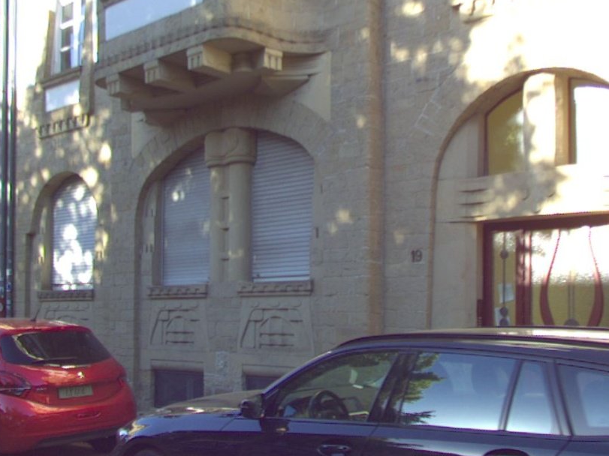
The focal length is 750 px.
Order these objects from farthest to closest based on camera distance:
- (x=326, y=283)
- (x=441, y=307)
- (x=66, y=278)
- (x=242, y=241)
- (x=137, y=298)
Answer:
1. (x=66, y=278)
2. (x=137, y=298)
3. (x=242, y=241)
4. (x=326, y=283)
5. (x=441, y=307)

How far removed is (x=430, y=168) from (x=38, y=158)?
7.80m

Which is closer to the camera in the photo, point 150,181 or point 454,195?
point 454,195

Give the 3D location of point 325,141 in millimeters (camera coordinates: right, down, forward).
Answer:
(235, -956, 8711)

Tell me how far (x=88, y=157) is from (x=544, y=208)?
7.50 metres

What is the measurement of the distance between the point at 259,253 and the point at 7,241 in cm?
614

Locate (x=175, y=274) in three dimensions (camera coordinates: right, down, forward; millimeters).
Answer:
(-1837, 653, 10576)

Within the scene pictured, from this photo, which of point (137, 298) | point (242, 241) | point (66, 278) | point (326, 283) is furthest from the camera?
point (66, 278)

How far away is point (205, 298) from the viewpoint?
32.4 feet

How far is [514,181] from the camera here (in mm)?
7683

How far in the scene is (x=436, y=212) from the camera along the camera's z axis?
8.18 meters

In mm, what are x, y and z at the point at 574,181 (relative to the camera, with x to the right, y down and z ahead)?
(2563, -417, 7342)

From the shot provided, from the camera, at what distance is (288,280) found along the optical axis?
9.30m

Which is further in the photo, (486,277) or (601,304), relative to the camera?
(486,277)

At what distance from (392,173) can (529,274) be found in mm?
1817

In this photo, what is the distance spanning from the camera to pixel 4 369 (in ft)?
22.5

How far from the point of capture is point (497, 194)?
783 cm

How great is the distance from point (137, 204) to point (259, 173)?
2.17 metres

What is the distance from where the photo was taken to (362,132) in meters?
8.46

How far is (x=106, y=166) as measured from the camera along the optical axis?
11.8 meters

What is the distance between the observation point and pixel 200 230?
1038 cm

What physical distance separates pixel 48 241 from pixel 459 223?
314 inches
